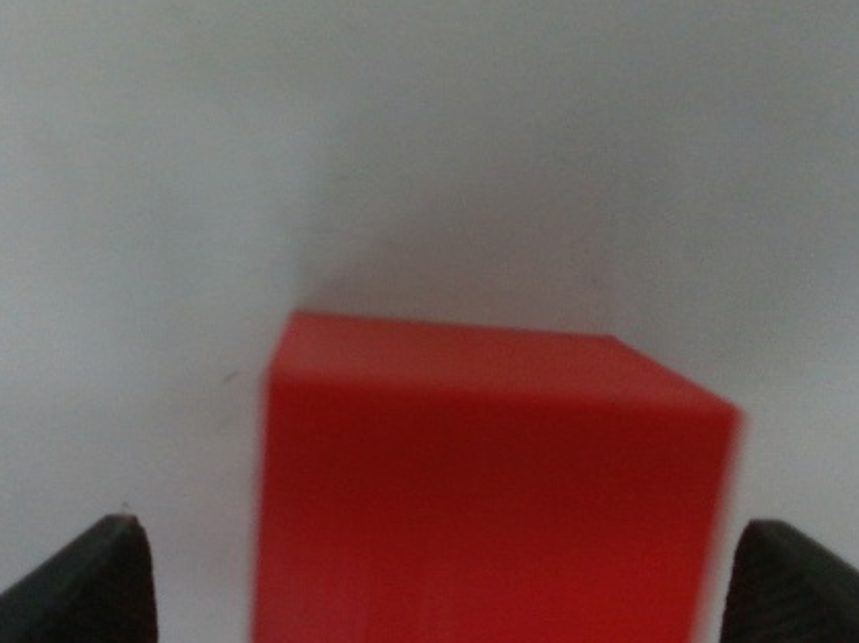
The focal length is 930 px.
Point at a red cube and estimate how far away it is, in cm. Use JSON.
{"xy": [495, 457], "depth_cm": 11.7}
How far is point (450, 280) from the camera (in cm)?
15.3
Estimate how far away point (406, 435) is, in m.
0.116
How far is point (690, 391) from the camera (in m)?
0.127
